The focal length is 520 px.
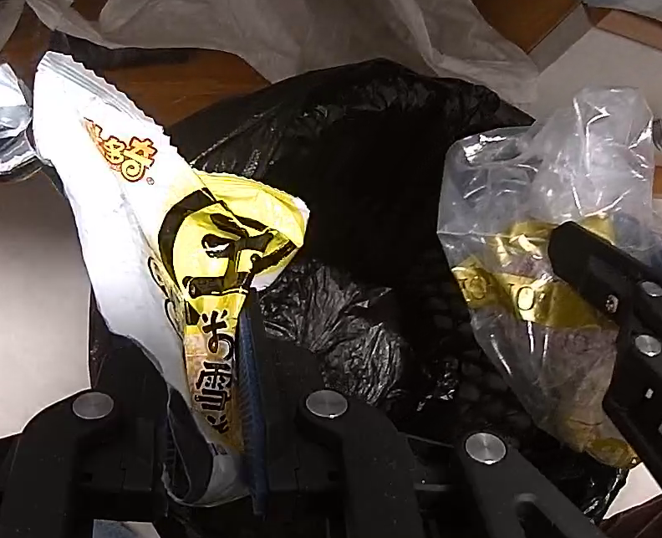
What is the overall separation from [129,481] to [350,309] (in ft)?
1.33

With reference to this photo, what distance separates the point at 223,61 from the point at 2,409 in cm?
35.5

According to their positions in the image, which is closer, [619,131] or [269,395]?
[269,395]

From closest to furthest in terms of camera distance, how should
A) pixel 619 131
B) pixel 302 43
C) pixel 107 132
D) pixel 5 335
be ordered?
pixel 107 132, pixel 619 131, pixel 302 43, pixel 5 335

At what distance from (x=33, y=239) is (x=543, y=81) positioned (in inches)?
16.72

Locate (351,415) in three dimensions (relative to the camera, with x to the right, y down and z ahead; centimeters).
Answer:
(0.4, 2.3, 8.0)

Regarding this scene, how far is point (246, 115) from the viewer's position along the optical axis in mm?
194

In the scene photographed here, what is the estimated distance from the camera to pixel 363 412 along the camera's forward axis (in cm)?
8.2

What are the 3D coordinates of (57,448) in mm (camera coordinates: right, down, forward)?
(-37, 27, 63)

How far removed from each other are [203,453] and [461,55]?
0.23m

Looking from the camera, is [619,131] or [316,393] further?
[619,131]

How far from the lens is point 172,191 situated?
11.3cm

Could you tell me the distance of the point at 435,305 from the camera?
42.4cm

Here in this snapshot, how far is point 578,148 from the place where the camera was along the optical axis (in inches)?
6.38

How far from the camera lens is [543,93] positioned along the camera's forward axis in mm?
277

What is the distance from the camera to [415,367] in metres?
0.46

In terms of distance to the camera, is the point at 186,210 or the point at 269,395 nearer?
the point at 269,395

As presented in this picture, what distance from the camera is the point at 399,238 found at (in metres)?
0.38

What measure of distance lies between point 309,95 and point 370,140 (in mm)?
51

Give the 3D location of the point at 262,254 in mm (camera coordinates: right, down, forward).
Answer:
(-16, -3, 124)

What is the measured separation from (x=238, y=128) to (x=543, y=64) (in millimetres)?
176

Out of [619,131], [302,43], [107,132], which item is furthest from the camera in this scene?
[302,43]

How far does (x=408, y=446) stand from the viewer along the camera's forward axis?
75mm
